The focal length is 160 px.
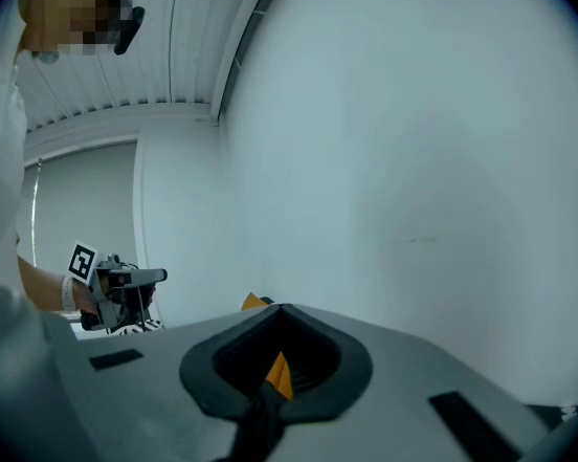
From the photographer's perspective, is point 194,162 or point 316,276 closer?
point 316,276

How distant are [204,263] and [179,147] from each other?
131.3 cm

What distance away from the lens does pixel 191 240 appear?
1.380 metres

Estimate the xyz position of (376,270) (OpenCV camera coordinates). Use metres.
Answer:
(0.215, 0.100, 0.360)

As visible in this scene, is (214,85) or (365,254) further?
(214,85)

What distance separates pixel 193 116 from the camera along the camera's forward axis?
143.8 centimetres

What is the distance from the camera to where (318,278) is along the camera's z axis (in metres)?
0.562

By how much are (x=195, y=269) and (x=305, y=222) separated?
1.274m

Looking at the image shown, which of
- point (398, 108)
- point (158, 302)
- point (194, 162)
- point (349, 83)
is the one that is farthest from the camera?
point (194, 162)

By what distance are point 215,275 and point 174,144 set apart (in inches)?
59.27

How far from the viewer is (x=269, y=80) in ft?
2.159

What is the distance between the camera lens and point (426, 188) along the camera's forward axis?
0.238 m

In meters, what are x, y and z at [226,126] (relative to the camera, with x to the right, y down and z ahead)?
(-0.701, -1.171, 1.484)

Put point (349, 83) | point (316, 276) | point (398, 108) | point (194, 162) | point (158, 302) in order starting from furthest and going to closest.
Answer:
1. point (194, 162)
2. point (158, 302)
3. point (316, 276)
4. point (349, 83)
5. point (398, 108)

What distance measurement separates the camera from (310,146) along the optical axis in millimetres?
507

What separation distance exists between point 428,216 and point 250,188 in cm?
96.6

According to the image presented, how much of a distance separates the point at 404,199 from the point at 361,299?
0.283 meters

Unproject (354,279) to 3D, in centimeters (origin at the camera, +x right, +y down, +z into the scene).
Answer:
(18.5, 13.8, 42.5)

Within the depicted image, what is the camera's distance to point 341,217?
1.439 feet

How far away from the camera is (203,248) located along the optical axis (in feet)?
4.675

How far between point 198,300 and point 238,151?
1.404 metres

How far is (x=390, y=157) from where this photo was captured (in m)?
0.290
